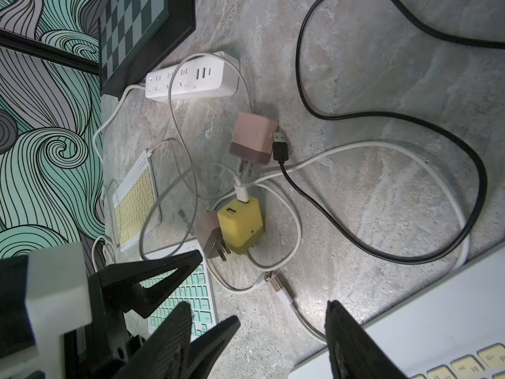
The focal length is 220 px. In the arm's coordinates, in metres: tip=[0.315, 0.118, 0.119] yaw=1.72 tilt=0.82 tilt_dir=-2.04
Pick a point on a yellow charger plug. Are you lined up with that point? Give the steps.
Yellow charger plug: pixel (240, 220)
Where the gripper would land if lowered vertically: (346, 251)
Offset right in the picture ≈ -0.090 m
Offset up in the picture ≈ 0.019 m
Picture right, in the arm's axes = (cos(yaw), sin(yaw)) = (cos(1.72), sin(1.72)) = (-0.149, 0.989)
Picture up, in the arm's axes = (-sin(yaw), cos(yaw)) = (-0.989, -0.149)
Move = offset right * picture right + offset up * picture up = -0.090 * (-0.149, 0.989) + 0.019 * (-0.989, -0.149) = (-0.005, -0.092) m
Goal = tip + move = (0.315, 0.118) + (-0.005, -0.092) = (0.310, 0.026) m
Length of the move = sqrt((-0.005)^2 + (-0.092)^2) = 0.092 m
Lined up (within 0.02 m)? 0.092 >= 0.02, so no
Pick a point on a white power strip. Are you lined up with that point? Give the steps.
White power strip: pixel (207, 78)
Where the gripper would land if lowered vertically: (346, 251)
Offset right in the picture ≈ -0.162 m
Offset up in the picture ≈ 0.175 m
Picture right, in the arm's axes = (cos(yaw), sin(yaw)) = (cos(1.72), sin(1.72)) = (-0.149, 0.989)
Picture up, in the arm's axes = (-sin(yaw), cos(yaw)) = (-0.989, -0.149)
Move = offset right * picture right + offset up * picture up = -0.162 * (-0.149, 0.989) + 0.175 * (-0.989, -0.149) = (-0.149, -0.186) m
Goal = tip + move = (0.315, 0.118) + (-0.149, -0.186) = (0.166, -0.068) m
Length of the move = sqrt((-0.149)^2 + (-0.186)^2) = 0.238 m
Lined up (within 0.02 m)? 0.238 >= 0.02, so no
